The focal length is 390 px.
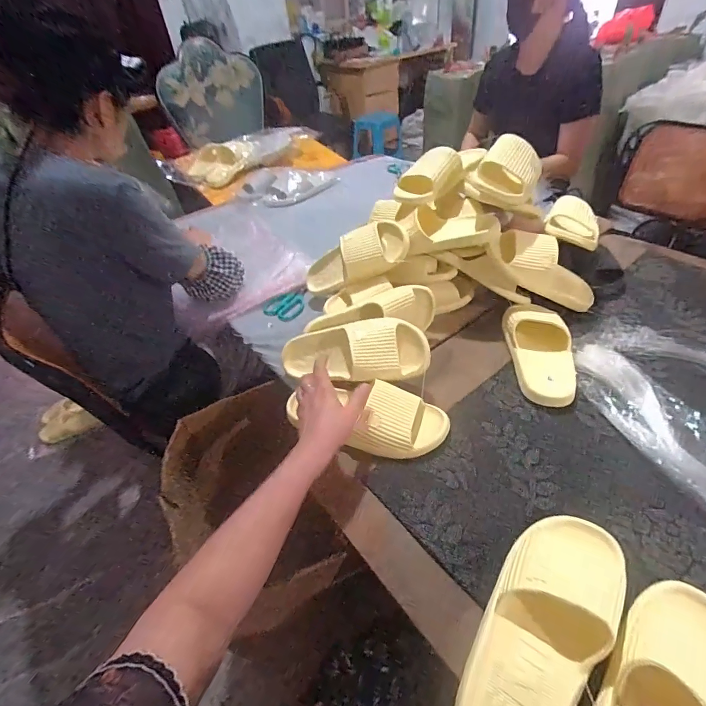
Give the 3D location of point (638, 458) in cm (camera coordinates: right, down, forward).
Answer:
(38.6, 14.2, 52.9)

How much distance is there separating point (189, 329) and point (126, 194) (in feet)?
0.949

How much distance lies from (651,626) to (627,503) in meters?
0.149

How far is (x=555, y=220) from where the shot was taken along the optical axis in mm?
754

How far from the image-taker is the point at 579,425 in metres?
0.585

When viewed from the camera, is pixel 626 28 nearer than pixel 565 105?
No

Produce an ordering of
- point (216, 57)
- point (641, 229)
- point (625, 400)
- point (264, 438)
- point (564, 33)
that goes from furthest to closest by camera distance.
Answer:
point (216, 57) > point (641, 229) > point (564, 33) > point (264, 438) > point (625, 400)

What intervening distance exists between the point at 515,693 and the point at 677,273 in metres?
0.875

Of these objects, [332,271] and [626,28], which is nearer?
[332,271]

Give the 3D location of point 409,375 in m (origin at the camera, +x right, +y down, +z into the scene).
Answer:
(0.089, 0.036, 0.620)

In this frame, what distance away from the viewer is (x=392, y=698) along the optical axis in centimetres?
44.4

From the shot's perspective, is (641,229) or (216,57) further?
(216,57)

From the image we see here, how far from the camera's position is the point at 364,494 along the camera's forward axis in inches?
21.18

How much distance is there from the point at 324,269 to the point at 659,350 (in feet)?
2.069

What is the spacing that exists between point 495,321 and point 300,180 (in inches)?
33.15

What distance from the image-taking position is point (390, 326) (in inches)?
24.70

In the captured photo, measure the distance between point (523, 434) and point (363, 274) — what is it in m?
0.389

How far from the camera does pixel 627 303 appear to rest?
763 millimetres

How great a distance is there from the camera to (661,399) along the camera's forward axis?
1.936 ft

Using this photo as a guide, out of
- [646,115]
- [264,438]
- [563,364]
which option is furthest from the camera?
[646,115]

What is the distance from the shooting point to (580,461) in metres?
0.543

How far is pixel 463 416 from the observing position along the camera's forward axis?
614 mm

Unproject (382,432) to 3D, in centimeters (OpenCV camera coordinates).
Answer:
(4.2, 11.3, 55.8)
